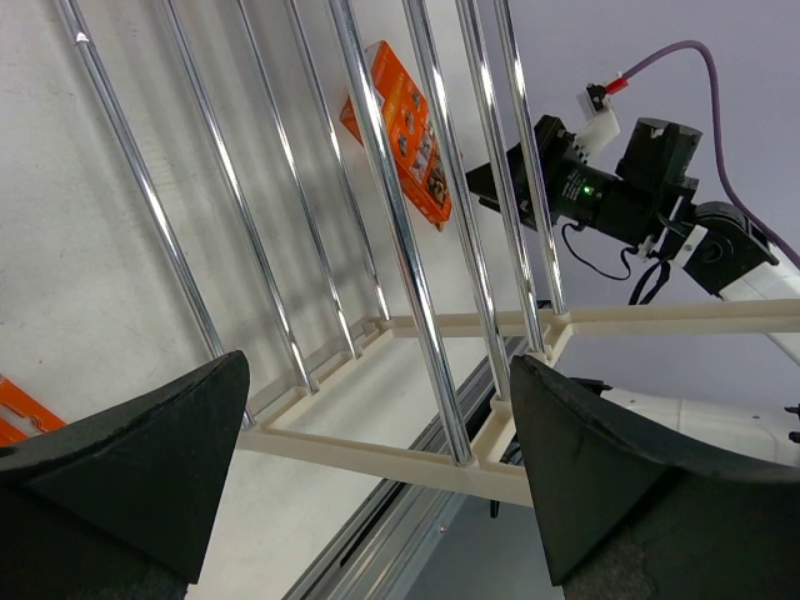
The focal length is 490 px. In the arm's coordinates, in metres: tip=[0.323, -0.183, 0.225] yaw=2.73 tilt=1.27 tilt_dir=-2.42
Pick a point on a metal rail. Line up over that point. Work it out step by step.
Metal rail: at (79, 31)
Going straight down, the gripper lands at: (86, 367)
Gap right in the picture ≈ -0.032 m
Gap up in the picture ≈ 0.177 m
Picture right, in the arm's axes = (cos(yaw), sin(yaw)) = (cos(2.73), sin(2.73)) = (-0.916, 0.400)
Picture up, in the arm's axes = (-sin(yaw), cos(yaw)) = (-0.400, -0.916)
Move = gap right × picture right + gap up × picture up = -0.032 × (-0.916, 0.400) + 0.177 × (-0.400, -0.916) = (-0.041, -0.175) m
Goal = tip + move = (0.323, -0.183) + (-0.041, -0.175) = (0.282, -0.358) m
Length of the move = √((-0.041)² + (-0.175)²) = 0.180 m
Lined up to begin with (within 0.02 m)? 0.180 ≥ 0.02, so no
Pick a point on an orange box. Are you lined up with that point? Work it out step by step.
Orange box: at (404, 105)
Going straight down, the gripper lands at: (86, 367)
Gap right in the picture ≈ 0.254 m
Gap up in the picture ≈ 0.272 m
Picture right, in the arm's axes = (cos(yaw), sin(yaw)) = (cos(2.73), sin(2.73)) = (-0.916, 0.400)
Picture up, in the arm's axes = (-sin(yaw), cos(yaw)) = (-0.400, -0.916)
Move = gap right × picture right + gap up × picture up = 0.254 × (-0.916, 0.400) + 0.272 × (-0.400, -0.916) = (-0.341, -0.148) m
Goal = tip + move = (0.323, -0.183) + (-0.341, -0.148) = (-0.018, -0.331) m
Length of the move = √((-0.341)² + (-0.148)²) = 0.372 m
Lined up (within 0.02 m)? 0.372 ≥ 0.02, so no
